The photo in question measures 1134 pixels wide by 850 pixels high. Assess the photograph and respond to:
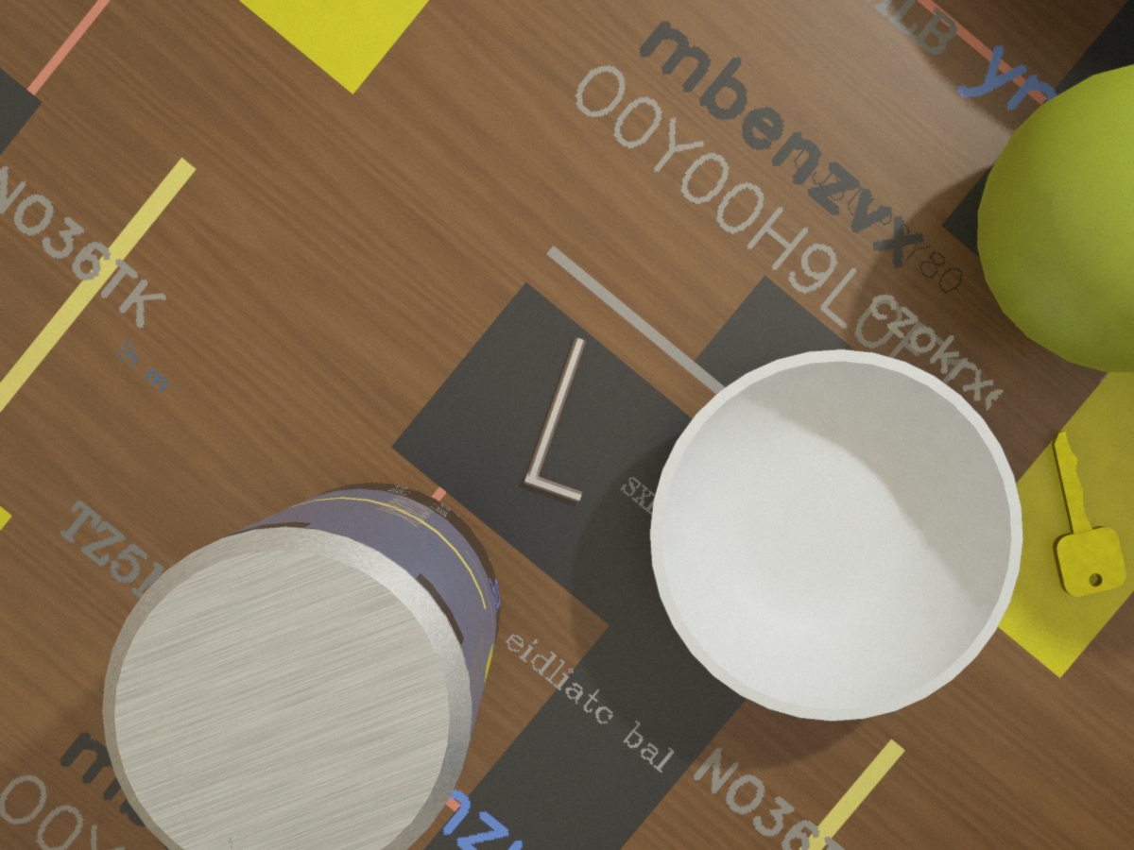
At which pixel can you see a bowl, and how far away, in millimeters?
(836, 535), 324 millimeters

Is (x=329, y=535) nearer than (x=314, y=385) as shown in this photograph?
Yes

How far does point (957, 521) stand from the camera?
1.035 ft

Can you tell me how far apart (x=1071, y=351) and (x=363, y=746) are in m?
0.200

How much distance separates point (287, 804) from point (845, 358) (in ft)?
0.579

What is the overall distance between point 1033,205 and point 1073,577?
118 mm

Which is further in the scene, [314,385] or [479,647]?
[314,385]

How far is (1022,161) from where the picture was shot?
0.278m

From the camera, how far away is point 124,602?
32.8 centimetres

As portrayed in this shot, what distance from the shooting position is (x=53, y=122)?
1.061 ft

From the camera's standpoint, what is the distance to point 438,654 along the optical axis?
0.219 meters

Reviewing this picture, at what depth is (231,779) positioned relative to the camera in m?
0.219

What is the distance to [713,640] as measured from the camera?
1.011ft

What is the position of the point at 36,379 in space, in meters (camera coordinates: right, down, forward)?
(-0.156, -0.013, 0.326)

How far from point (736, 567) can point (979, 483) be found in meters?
0.072

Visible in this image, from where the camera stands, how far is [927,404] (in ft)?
1.002

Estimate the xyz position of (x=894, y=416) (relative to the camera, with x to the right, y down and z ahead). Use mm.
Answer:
(93, -3, 315)

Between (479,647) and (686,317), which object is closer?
(479,647)

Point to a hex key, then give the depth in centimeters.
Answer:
(551, 427), 32.4 centimeters
